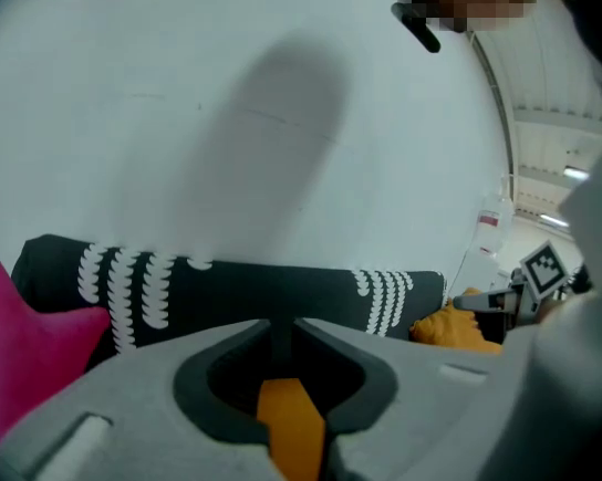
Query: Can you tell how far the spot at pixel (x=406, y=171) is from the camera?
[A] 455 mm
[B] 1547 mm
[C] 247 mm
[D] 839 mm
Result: A
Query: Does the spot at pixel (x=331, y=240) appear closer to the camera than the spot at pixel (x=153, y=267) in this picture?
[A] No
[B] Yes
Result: A
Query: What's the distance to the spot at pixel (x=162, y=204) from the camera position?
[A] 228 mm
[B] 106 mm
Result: A
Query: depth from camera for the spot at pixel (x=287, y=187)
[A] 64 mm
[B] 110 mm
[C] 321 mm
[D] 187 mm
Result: C
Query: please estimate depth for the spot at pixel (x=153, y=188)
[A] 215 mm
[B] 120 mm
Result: A
